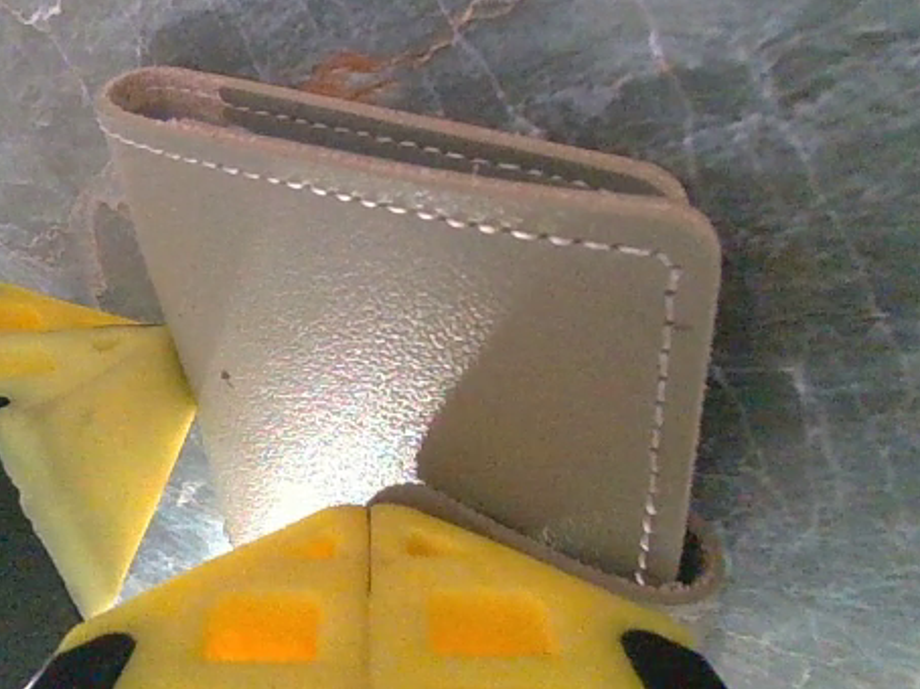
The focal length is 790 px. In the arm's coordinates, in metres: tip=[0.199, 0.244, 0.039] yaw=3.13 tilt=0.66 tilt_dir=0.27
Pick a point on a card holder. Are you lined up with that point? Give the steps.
Card holder: pixel (404, 335)
Going straight down, the gripper lands at: (414, 497)
Error right in the picture ≈ -0.002 m
Error up in the picture ≈ 0.026 m
Picture right, in the arm's axes = (cos(yaw), sin(yaw)) = (cos(3.13), sin(3.13)) = (-1.000, 0.012)
Picture up, in the arm's axes = (-sin(yaw), cos(yaw)) = (-0.012, -1.000)
Move = error right * picture right + error up * picture up = -0.002 * (-1.000, 0.012) + 0.026 * (-0.012, -1.000) = (0.002, -0.026) m
Goal = tip + move = (0.199, 0.244) + (0.002, -0.026) = (0.201, 0.218) m
Length of the move = sqrt(0.002^2 + (-0.026)^2) = 0.026 m
Lined up (within 0.02 m)? 0.026 >= 0.02, so no
